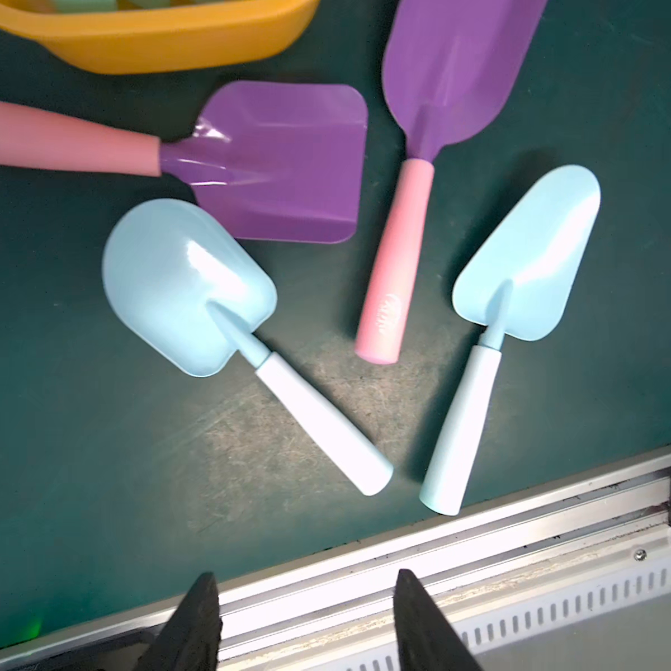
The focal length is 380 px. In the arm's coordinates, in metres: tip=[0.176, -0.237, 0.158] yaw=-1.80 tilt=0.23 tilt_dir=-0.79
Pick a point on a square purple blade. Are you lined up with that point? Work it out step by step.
Square purple blade: at (275, 164)
Where the gripper would land: (280, 378)
Error right in the picture ≈ 0.001 m
Error up in the picture ≈ 0.110 m
Picture right, in the arm's axes = (cos(yaw), sin(yaw)) = (cos(-1.80), sin(-1.80)) = (-0.227, -0.974)
Picture up, in the arm's axes = (-sin(yaw), cos(yaw)) = (0.974, -0.227)
Move = error right × picture right + error up × picture up = 0.001 × (-0.227, -0.974) + 0.110 × (0.974, -0.227) = (0.107, -0.026) m
Goal = tip + move = (0.176, -0.237) + (0.107, -0.026) = (0.283, -0.263) m
Length of the move = √(0.107² + (-0.026)²) = 0.110 m
Lined up (within 0.02 m)? 0.110 ≥ 0.02, so no
